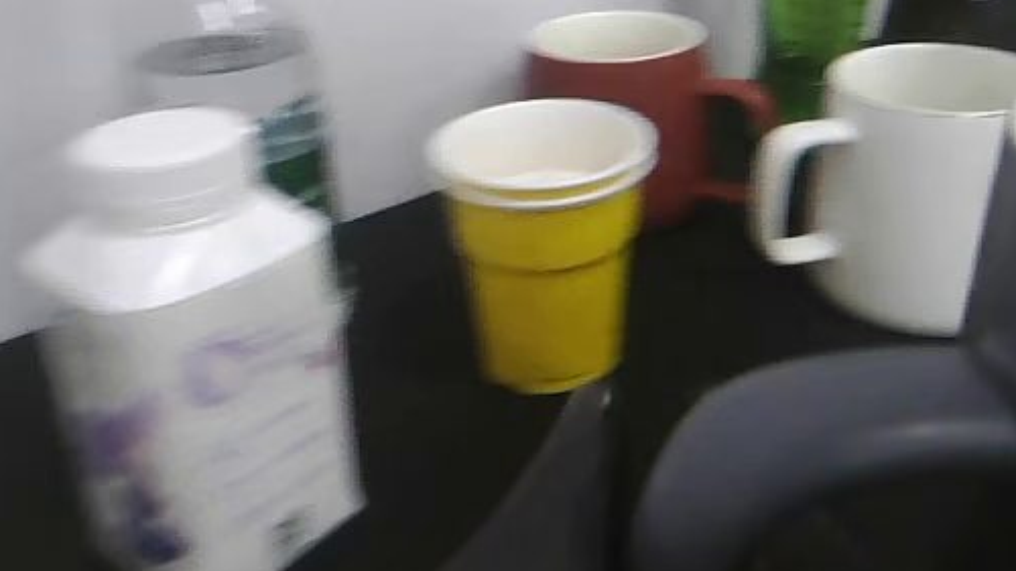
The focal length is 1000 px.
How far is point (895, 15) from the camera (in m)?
0.575
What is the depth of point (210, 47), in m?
0.318
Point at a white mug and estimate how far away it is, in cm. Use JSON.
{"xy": [911, 133], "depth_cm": 33.6}
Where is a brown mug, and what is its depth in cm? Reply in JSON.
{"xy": [641, 61], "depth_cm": 40.7}
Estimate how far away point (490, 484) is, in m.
0.293
